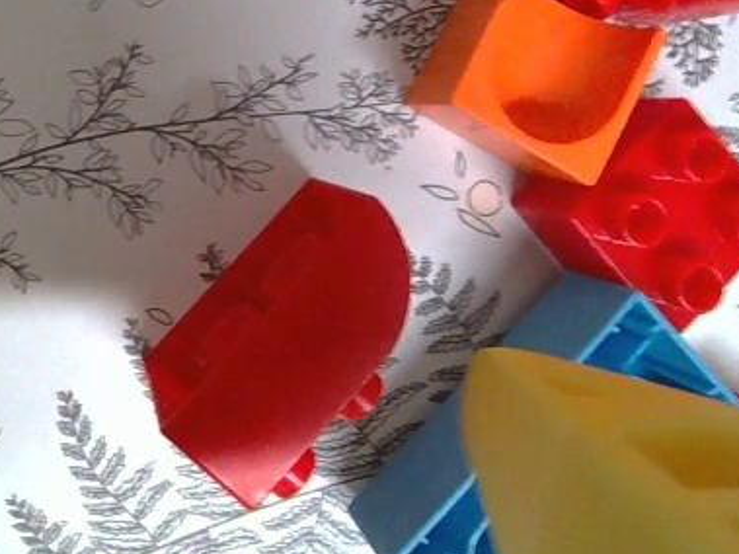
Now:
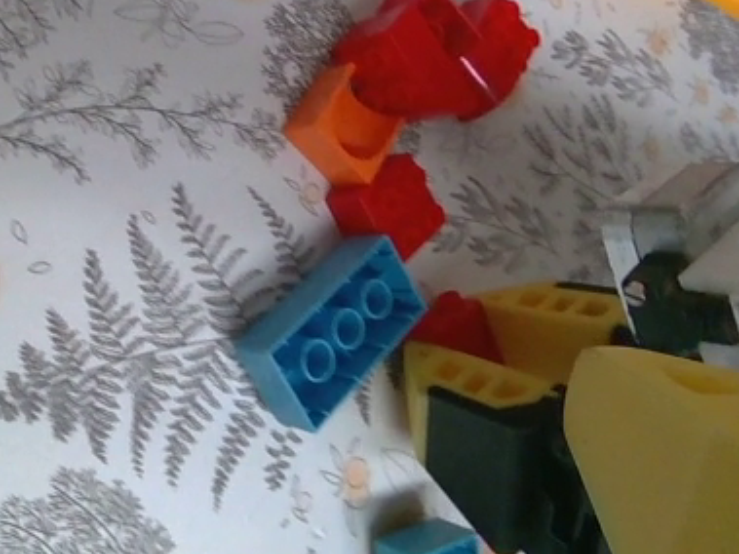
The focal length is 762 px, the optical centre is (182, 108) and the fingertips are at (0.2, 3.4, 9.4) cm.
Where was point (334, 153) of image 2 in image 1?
[506, 140]
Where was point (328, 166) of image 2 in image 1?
[506, 151]
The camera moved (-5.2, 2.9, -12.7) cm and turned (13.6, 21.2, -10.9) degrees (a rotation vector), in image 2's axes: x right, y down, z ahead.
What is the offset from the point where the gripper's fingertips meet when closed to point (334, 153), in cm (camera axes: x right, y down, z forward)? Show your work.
In image 1: (506, 140)
Lens distortion: small
Without the rotation = (506, 140) rotated by (-13.6, -21.2, 10.9) degrees = (186, 351)
Parallax in y = 351 - 153 = 198 px
Pixels from centre = 351 - 108 = 243 px
Depth = (focal length · move down - pixels from centre · move ahead) / parallax = (762 · 2.9 - 243 · (-12.7)) / 198 = (2209.8 - (-3086.1)) / 198 = 5295.9 / 198 = 26.7 cm
Right of the camera = (x - centre x) · depth / focal length = (334 - 182) · 26.7 / 762 = 5.3 cm
Down from the camera = (y - centre y) · depth / focal length = (153 - 108) · 26.7 / 762 = 1.6 cm
Offset = (right, down, depth) - fingertips = (5.3, 1.6, 26.7) - (0.2, 3.4, 9.4) = (5.1, -1.8, 17.3) cm
Between the fingers? no
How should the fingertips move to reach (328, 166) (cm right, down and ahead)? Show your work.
In image 1: (506, 151)
Lens distortion: small
Without the rotation = (506, 151) rotated by (-13.6, -21.2, 10.9) degrees = (184, 362)
Parallax in y = 362 - 166 = 196 px
Pixels from centre = 362 - 108 = 254 px
Depth = (focal length · move down - pixels from centre · move ahead) / parallax = (762 · 2.9 - 254 · (-12.7)) / 196 = (2209.8 - (-3225.8)) / 196 = 5435.6 / 196 = 27.7 cm
Right of the camera = (x - centre x) · depth / focal length = (328 - 182) · 27.7 / 762 = 5.3 cm
Down from the camera = (y - centre y) · depth / focal length = (166 - 108) · 27.7 / 762 = 2.1 cm
Offset = (right, down, depth) - fingertips = (5.3, 2.1, 27.7) - (0.2, 3.4, 9.4) = (5.1, -1.3, 18.3) cm
Between the fingers? no
